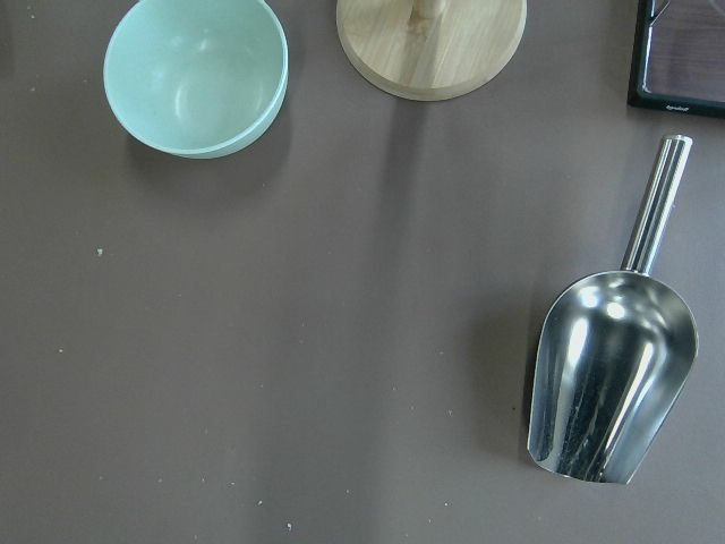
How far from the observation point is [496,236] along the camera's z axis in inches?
15.54

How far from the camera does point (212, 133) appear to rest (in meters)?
0.412

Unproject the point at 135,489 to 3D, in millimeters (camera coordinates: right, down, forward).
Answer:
(-170, 163, 390)

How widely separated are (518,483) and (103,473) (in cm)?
30.5

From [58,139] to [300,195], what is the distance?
0.693ft

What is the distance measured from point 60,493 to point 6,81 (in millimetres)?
343

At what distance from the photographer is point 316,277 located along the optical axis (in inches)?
15.80

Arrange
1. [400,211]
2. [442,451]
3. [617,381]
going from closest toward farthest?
[617,381] → [442,451] → [400,211]

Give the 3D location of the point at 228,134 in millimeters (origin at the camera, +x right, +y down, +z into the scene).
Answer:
(-106, -107, 410)

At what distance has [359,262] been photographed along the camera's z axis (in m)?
0.400

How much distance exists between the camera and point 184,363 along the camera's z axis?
0.400 meters

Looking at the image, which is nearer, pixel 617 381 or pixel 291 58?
pixel 617 381

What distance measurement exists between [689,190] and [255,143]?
333 millimetres

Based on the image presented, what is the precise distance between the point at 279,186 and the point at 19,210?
216mm

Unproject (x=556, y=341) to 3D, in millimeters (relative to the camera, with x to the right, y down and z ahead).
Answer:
(130, 48, 354)

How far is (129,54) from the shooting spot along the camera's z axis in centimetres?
38.8

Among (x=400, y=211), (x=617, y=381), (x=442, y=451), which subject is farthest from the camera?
(x=400, y=211)

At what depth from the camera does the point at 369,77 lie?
1.362ft

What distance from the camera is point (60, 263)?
419 millimetres

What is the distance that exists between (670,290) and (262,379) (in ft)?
0.936

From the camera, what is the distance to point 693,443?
0.362 m

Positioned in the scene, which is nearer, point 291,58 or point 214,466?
point 214,466
